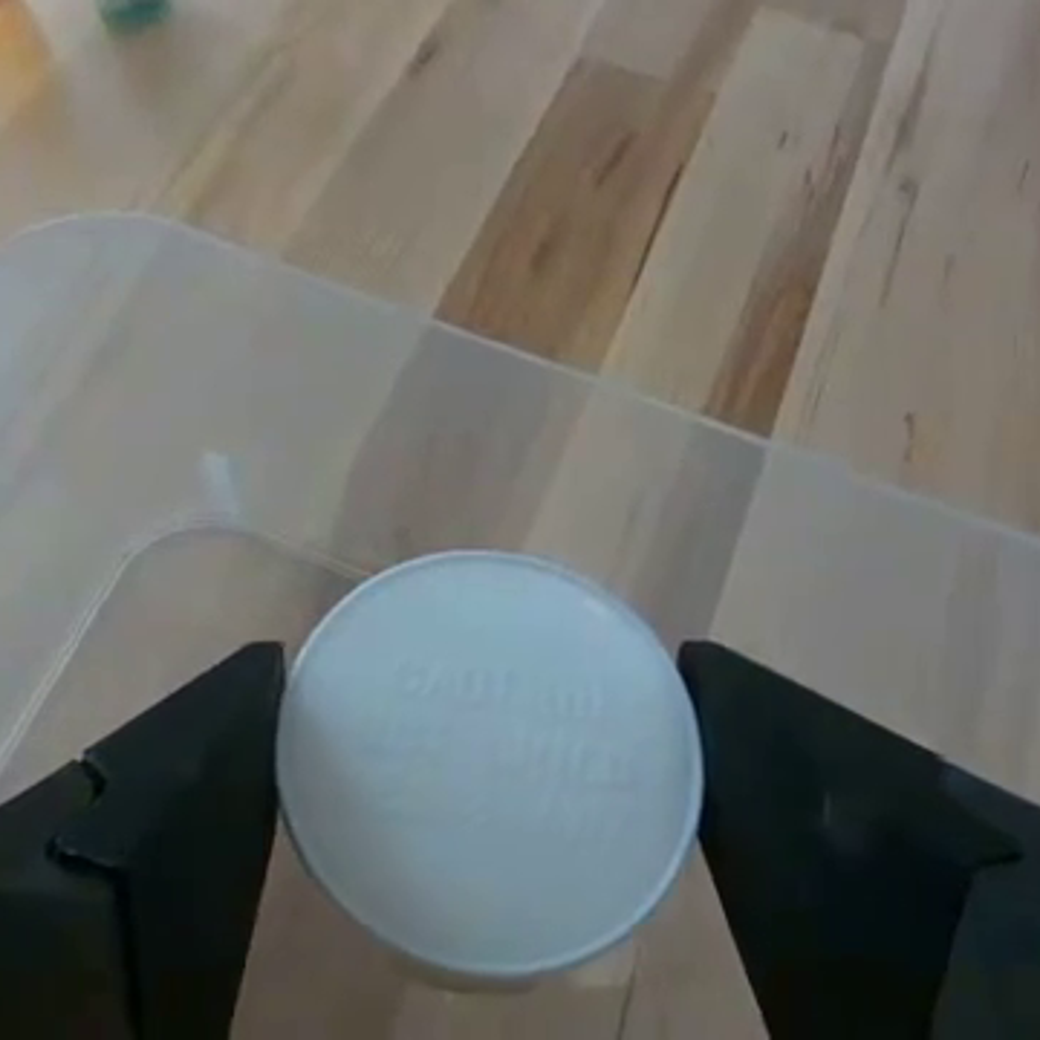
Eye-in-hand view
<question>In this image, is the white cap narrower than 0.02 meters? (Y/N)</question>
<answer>N</answer>
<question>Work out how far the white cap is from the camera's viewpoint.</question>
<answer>0.095 meters</answer>
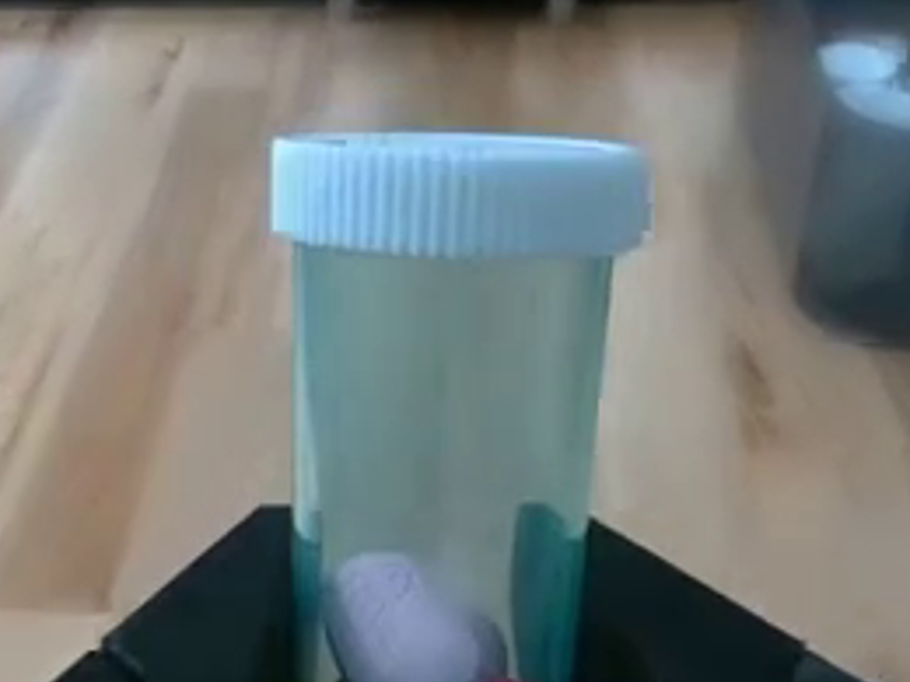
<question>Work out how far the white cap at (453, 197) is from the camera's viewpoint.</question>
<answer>0.075 meters</answer>
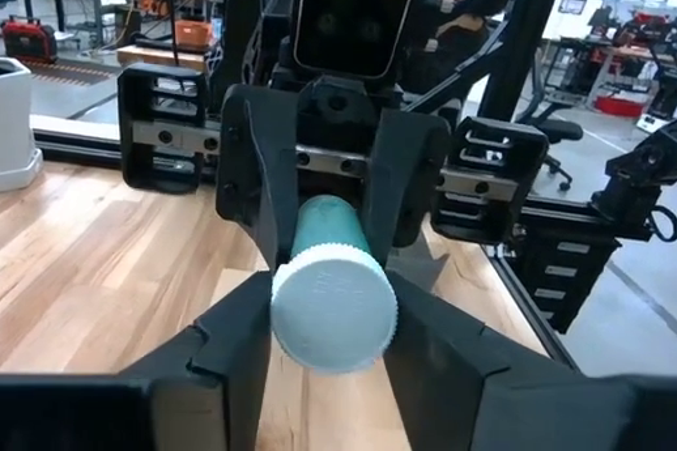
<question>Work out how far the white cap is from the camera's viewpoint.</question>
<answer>0.088 meters</answer>
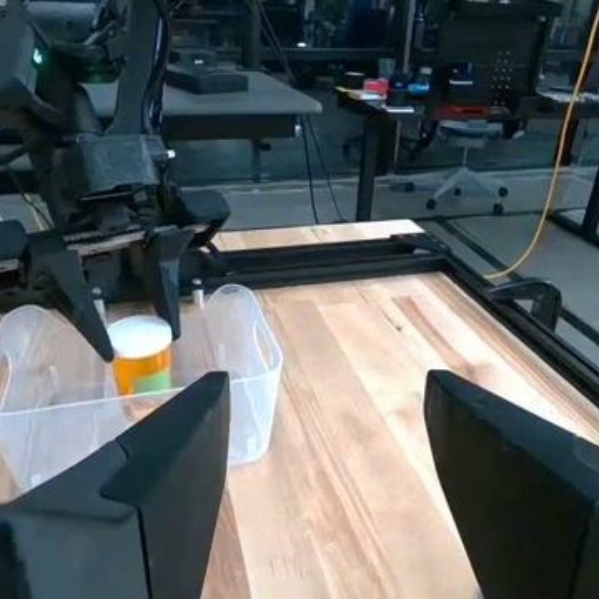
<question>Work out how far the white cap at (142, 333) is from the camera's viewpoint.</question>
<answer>0.365 meters</answer>
